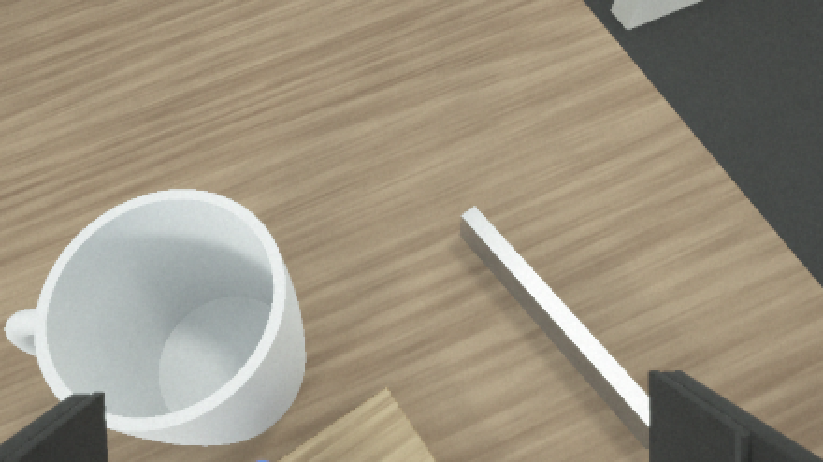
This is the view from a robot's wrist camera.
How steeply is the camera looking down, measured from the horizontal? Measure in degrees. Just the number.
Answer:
64
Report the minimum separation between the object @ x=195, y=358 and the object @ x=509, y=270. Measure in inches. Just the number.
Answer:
3.5
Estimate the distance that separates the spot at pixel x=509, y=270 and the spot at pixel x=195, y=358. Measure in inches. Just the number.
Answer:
6.0
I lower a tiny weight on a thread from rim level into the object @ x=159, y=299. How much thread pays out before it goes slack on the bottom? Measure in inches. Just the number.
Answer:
3.3
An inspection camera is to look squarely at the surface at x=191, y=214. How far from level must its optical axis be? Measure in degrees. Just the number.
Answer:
2
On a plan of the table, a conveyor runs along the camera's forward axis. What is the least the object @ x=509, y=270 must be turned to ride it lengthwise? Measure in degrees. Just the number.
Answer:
33
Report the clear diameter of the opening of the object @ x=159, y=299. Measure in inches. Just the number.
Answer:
3.2
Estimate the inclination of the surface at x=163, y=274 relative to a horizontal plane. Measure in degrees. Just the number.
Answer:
84
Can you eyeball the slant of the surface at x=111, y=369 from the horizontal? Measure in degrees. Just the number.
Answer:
84
